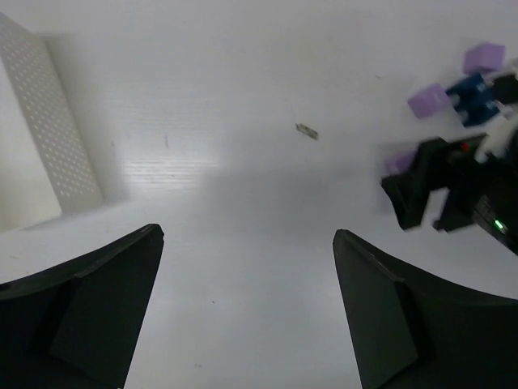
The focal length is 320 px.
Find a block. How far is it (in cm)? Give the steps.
Location: (427, 100)
Edges: (422, 89), (435, 113)
Size in pixels = √((435 - 422)² + (113 - 89)²) = 27 px
Real size ≈ 3.3 cm
Depth = focal length × real size / size in pixels = 320 × 3.3 / 27 = 39.1 cm
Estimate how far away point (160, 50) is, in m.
0.375
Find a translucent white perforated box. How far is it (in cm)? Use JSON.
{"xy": [48, 138], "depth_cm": 30.8}
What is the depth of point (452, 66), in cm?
40.9
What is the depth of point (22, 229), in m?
0.382
